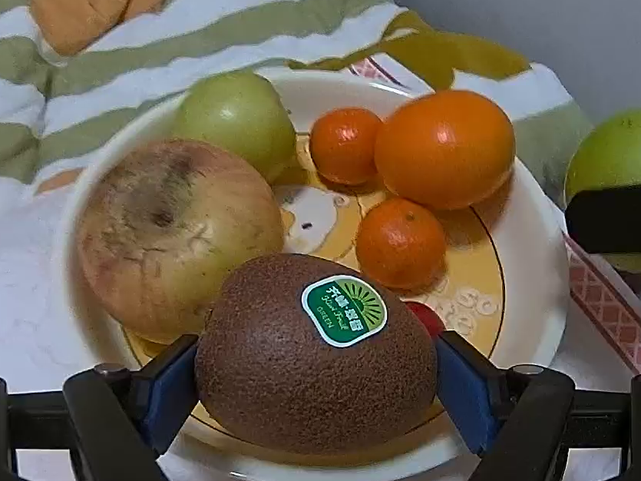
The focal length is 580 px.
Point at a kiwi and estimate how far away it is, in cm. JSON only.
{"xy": [335, 375], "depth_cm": 12.3}
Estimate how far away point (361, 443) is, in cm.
12.9
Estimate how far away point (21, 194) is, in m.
0.510
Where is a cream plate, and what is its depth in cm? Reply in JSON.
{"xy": [505, 243], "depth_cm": 24.5}
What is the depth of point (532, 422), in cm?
8.4
